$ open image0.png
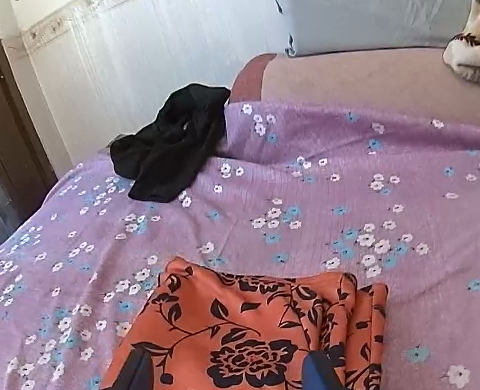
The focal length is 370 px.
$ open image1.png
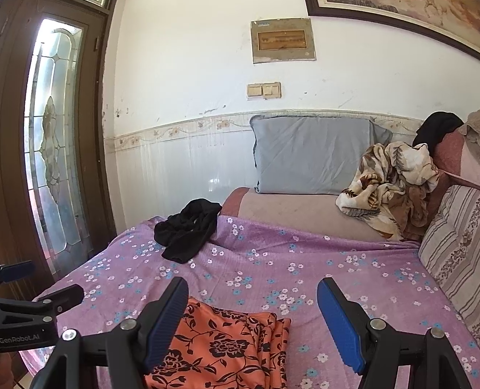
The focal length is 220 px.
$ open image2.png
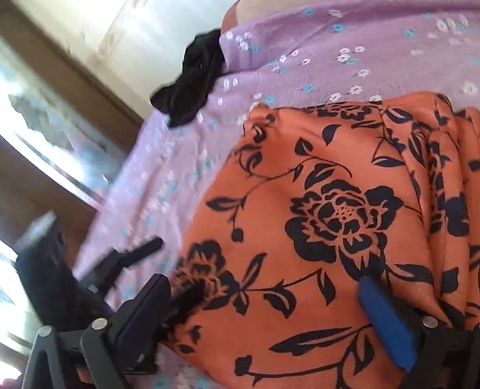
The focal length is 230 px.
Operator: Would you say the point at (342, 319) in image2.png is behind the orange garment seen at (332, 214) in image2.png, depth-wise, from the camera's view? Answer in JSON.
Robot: {"estimate": false}
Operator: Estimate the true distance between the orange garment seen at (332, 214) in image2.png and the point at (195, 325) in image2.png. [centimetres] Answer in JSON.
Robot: {"estimate_cm": 11.0}
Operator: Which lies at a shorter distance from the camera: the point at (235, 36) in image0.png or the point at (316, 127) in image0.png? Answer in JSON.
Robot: {"estimate": "point at (316, 127) in image0.png"}
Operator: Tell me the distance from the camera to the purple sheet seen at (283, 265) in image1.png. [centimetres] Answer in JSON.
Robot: {"estimate_cm": 73.5}
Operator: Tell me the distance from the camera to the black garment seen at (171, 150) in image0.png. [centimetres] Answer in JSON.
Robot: {"estimate_cm": 78.0}
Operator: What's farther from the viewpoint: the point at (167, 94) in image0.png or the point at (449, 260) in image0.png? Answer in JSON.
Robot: {"estimate": "point at (167, 94) in image0.png"}
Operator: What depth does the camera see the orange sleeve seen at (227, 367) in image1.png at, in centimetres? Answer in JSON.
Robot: {"estimate_cm": 28.4}
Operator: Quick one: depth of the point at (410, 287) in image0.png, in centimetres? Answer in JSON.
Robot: {"estimate_cm": 37.6}
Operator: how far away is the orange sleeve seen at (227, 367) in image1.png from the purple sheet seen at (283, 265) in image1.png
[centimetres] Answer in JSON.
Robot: {"estimate_cm": 48.5}
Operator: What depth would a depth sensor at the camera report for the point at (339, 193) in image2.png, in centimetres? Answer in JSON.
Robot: {"estimate_cm": 13.6}
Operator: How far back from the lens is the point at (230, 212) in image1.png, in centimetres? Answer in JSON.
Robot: {"estimate_cm": 94.3}
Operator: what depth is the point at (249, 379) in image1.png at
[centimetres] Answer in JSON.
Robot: {"estimate_cm": 26.1}
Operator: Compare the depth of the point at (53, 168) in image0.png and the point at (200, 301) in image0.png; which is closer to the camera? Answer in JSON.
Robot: {"estimate": "point at (200, 301) in image0.png"}
